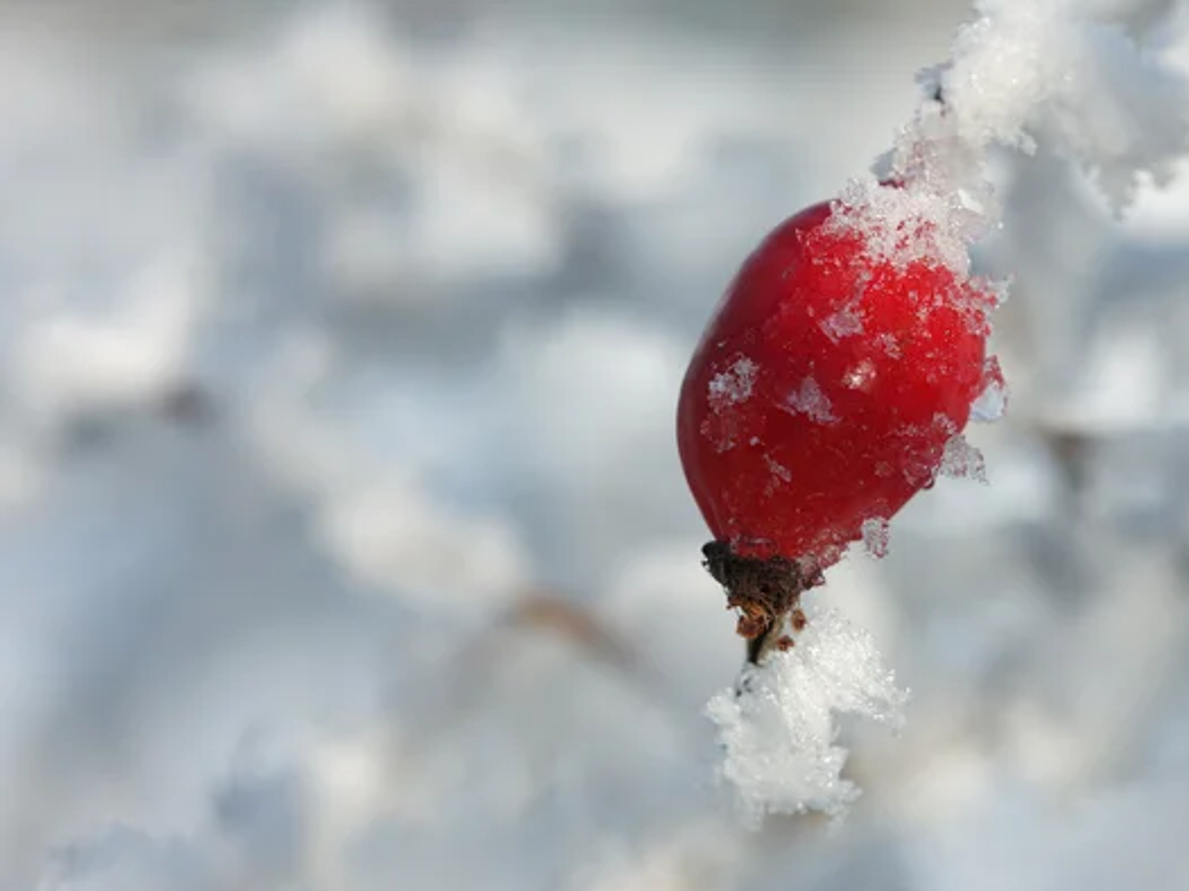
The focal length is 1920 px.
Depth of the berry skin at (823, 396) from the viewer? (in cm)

approximately 8.0 centimeters

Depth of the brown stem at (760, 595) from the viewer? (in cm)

approximately 8.4 centimeters

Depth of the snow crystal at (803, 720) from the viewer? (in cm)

approximately 9.1 centimeters

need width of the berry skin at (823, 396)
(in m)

approximately 0.011 meters

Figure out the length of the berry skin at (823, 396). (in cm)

approximately 1.7 centimeters

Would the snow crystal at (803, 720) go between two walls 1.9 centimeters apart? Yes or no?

yes

